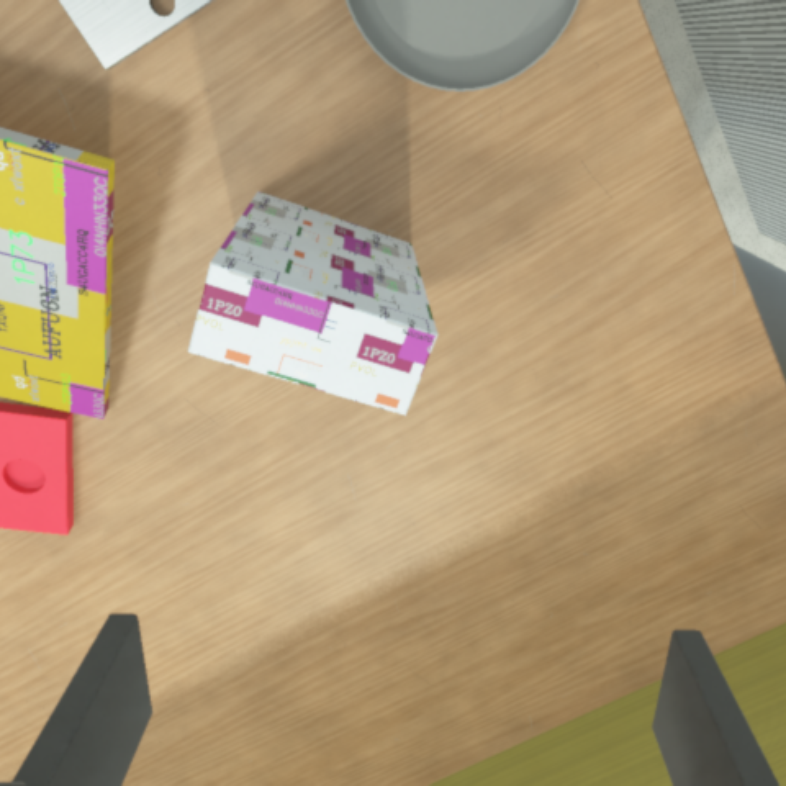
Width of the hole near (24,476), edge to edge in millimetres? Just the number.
29

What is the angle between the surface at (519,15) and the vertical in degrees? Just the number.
90

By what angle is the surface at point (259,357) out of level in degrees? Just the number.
0

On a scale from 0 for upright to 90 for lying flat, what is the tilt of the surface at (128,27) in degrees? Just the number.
90

